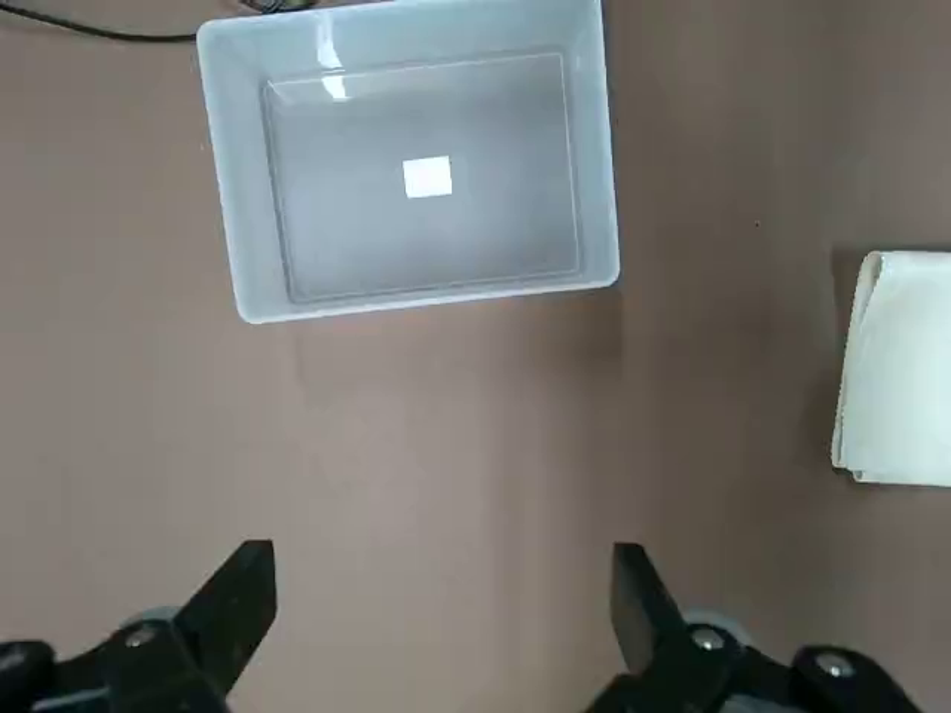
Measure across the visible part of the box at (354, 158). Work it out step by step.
Actual span ~ 32.2 cm
Opposite edges: (217, 173), (609, 132)
Span in the image = sqrt((609 - 217)**2 + (173 - 132)**2) = 394 px
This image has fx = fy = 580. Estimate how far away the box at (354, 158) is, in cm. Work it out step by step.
Distance from the camera = focal length * actual span / span in the image = 580 * 32.2 / 394 = 47.4 cm
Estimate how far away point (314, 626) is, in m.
0.627
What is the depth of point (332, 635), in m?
0.628
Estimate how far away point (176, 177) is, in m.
0.564
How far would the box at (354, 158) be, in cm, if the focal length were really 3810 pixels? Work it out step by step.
Distance from the camera = focal length * actual span / span in the image = 3810 * 32.2 / 394 = 311.4 cm
